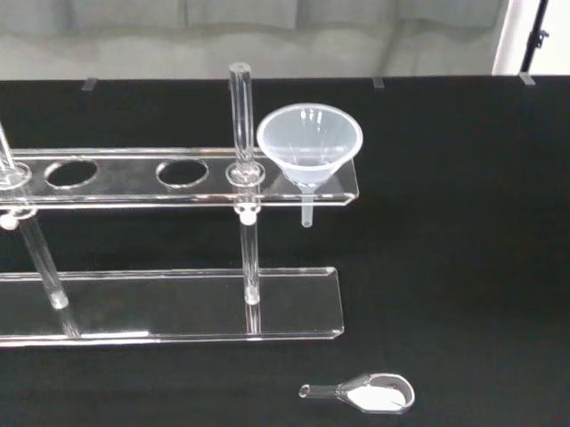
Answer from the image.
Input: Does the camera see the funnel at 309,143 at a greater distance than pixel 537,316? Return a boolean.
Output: False
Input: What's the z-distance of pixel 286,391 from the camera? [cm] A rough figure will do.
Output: 53
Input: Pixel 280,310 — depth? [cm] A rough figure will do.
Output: 60
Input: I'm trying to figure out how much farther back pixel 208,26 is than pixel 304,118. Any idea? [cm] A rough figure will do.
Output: 66
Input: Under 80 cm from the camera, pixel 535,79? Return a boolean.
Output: False
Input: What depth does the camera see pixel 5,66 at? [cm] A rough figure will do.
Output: 119
